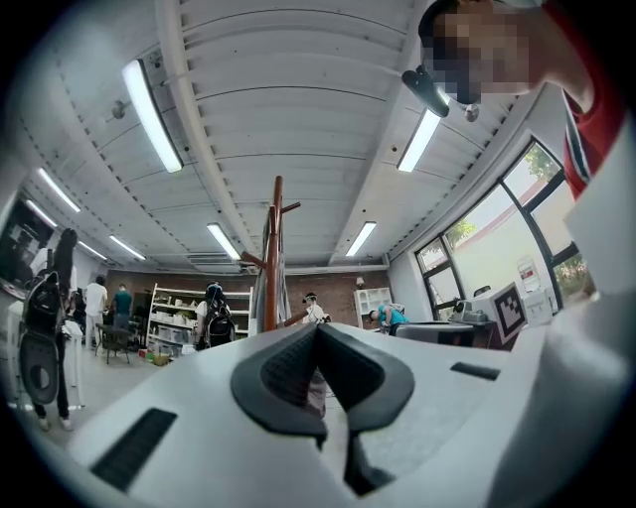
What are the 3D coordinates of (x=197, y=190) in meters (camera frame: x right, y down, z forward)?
(-1.751, -0.915, 1.732)

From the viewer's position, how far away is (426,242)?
10.586 feet

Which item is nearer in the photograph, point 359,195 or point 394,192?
point 359,195

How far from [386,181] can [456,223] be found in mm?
2000

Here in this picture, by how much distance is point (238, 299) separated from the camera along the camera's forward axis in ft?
11.809

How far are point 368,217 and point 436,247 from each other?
1.980 meters

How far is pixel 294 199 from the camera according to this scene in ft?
7.238

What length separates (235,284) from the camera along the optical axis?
3860 mm

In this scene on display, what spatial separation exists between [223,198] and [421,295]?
444.7 centimetres

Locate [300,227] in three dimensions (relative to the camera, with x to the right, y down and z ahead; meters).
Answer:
(-0.340, -0.490, 2.862)

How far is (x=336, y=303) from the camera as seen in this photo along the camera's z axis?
3.930 meters

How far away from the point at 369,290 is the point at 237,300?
11.809 feet

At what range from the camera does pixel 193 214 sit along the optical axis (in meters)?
2.149

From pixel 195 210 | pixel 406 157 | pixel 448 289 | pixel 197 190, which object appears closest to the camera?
pixel 406 157

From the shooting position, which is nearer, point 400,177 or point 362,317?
point 400,177

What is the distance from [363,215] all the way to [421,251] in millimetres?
2184

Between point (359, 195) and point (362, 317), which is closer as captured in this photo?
point (359, 195)

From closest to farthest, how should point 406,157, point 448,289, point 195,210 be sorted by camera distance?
1. point 406,157
2. point 195,210
3. point 448,289

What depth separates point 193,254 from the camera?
10.664 feet

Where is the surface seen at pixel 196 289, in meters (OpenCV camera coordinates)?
(-3.565, 1.067, 3.619)

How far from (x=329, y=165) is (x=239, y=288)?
3758 mm

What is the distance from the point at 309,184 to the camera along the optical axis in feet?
6.436

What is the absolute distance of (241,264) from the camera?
3633 mm
